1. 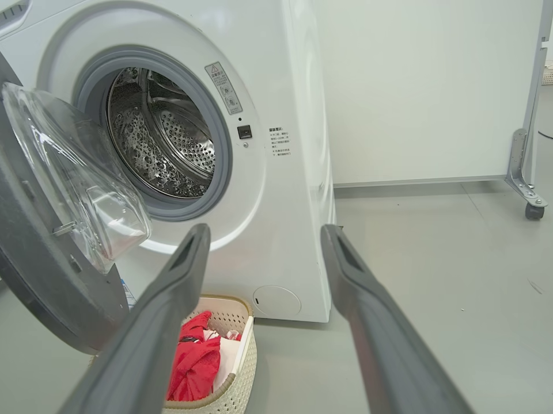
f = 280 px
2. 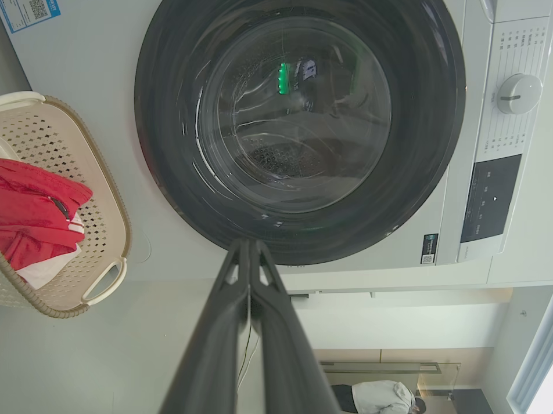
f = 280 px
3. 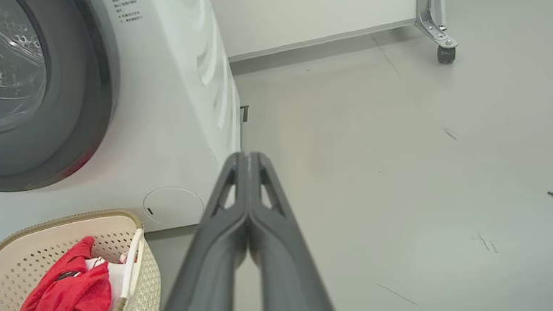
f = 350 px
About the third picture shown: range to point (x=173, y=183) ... 61.1 centimetres
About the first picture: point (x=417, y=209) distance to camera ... 105.4 centimetres
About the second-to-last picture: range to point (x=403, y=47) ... 37.9 centimetres
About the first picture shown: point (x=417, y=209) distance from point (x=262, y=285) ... 71.2 centimetres
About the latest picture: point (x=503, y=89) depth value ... 88.6 centimetres
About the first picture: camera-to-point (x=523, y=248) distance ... 78.3 centimetres
